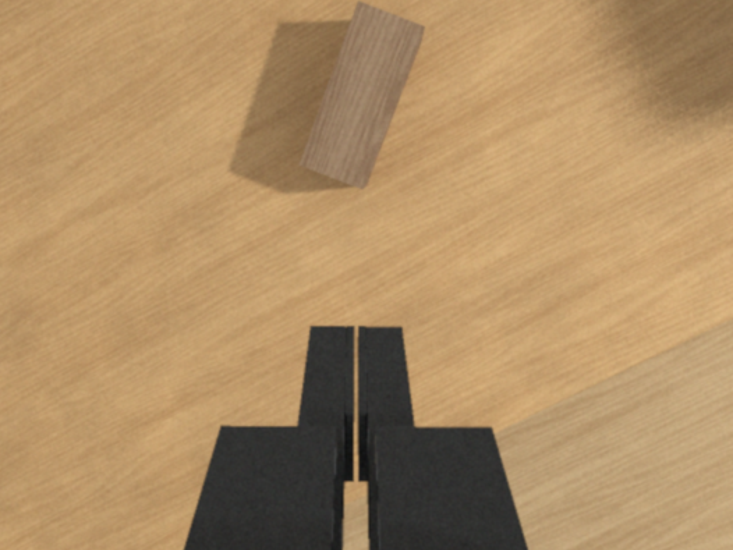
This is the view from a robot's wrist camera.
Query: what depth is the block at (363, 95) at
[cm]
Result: I'd estimate 41.8 centimetres.
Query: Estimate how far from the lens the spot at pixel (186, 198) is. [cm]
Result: The depth is 49.0 centimetres.
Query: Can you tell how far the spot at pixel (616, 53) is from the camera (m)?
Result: Its depth is about 0.463 metres.
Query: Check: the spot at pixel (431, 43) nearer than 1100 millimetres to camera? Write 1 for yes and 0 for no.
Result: 1
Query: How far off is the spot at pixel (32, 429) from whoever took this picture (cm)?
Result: 52.5 centimetres, roughly.
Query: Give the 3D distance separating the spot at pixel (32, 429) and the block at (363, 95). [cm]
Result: Just about 35.7 centimetres.
